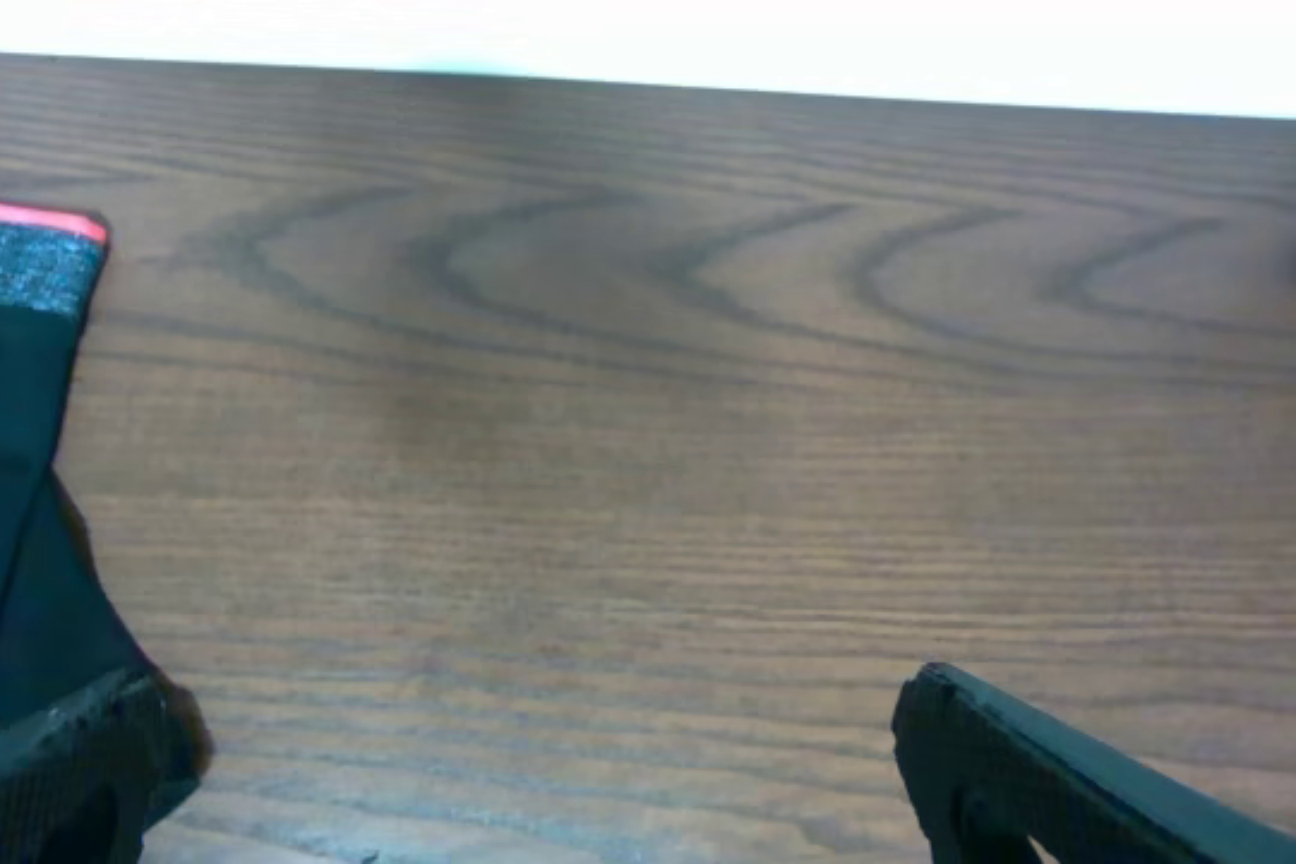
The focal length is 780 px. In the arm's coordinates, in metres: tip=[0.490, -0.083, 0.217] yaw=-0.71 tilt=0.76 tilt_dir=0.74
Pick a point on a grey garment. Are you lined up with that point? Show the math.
Grey garment: at (3, 262)
Spot straight below the gripper: (464, 684)
Error right in the picture ≈ -0.198 m
Error up in the picture ≈ 0.164 m
Picture right, in the arm's axes = (cos(yaw), sin(yaw)) = (cos(-0.71), sin(-0.71)) = (0.758, -0.652)
Picture up, in the arm's axes = (-sin(yaw), cos(yaw)) = (0.652, 0.758)
Move = error right × picture right + error up × picture up = -0.198 × (0.758, -0.652) + 0.164 × (0.652, 0.758) = (-0.043, 0.253) m
Target = tip + move = (0.490, -0.083) + (-0.043, 0.253) = (0.447, 0.170) m
Length of the move = √((-0.043)² + 0.253²) = 0.257 m
Lined up (within 0.02 m)? 0.257 ≥ 0.02, so no
